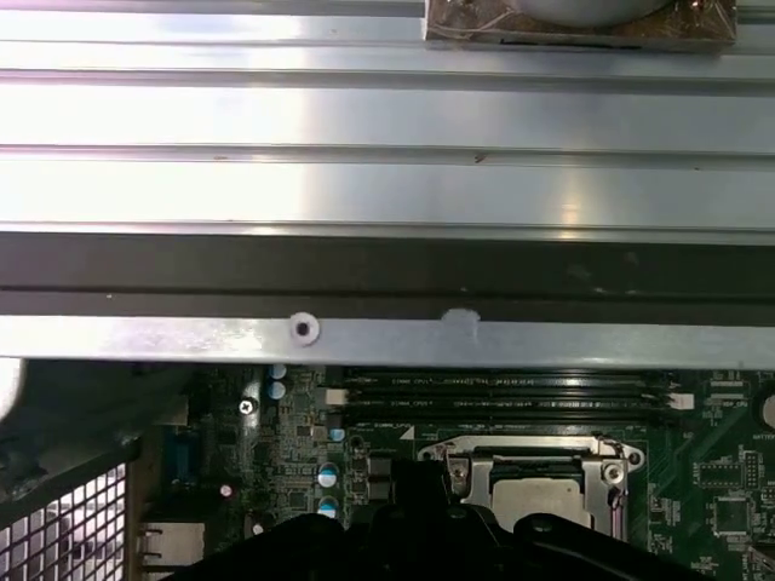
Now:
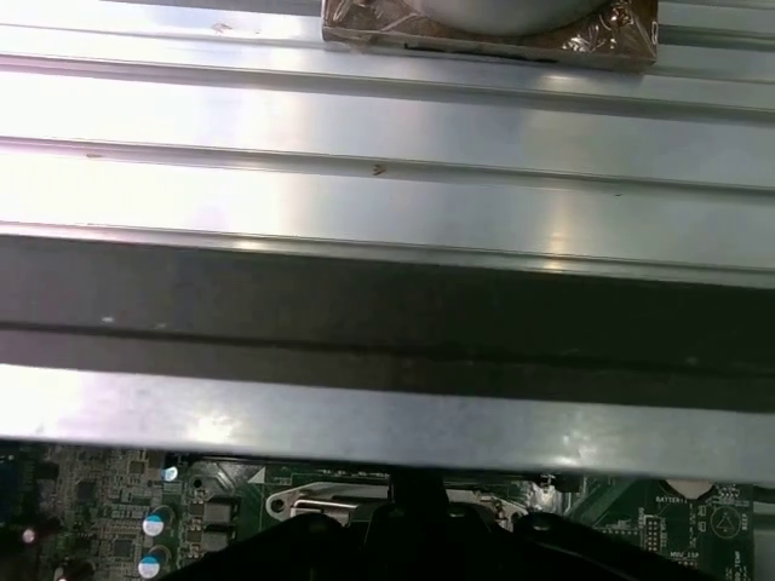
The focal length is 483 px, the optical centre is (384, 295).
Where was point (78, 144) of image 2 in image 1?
[207, 148]
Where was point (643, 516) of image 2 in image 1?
[743, 451]
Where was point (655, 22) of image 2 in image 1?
[734, 6]
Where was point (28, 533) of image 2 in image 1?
[225, 488]
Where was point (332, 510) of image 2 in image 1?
[476, 458]
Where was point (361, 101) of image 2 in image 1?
[463, 94]
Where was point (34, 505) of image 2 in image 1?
[219, 466]
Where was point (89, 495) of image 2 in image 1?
[264, 456]
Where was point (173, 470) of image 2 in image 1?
[340, 431]
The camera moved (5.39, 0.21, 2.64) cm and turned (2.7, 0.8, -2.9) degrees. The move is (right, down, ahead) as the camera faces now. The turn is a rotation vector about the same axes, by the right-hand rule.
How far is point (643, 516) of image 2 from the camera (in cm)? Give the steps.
Same point in image 1: (743, 451)
Lens distortion: small
With the camera's turn undone = (743, 451) rotated by (-2.7, -0.8, 2.9) degrees = (730, 493)
Parallax in x = 730 - 643 = 87 px
Pixels from centre = 730 - 384 = 346 px
Depth = (focal length · move right - pixels from centre · move ahead) / parallax = (483 · 5.39 - 346 · 2.64) / 87 = (2603.37 - 913.44) / 87 = 1689.93 / 87 = 19.4 cm
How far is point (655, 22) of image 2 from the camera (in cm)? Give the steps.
Same point in image 1: (734, 6)
Lens distortion: small
With the camera's turn undone = (734, 6) rotated by (-2.7, -0.8, 2.9) degrees = (728, 56)
Parallax in x = 728 - 655 = 73 px
Pixels from centre = 728 - 384 = 344 px
Depth = (focal length · move right - pixels from centre · move ahead) / parallax = (483 · 5.39 - 344 · 2.64) / 73 = (2603.37 - 908.16) / 73 = 1695.21 / 73 = 23.2 cm
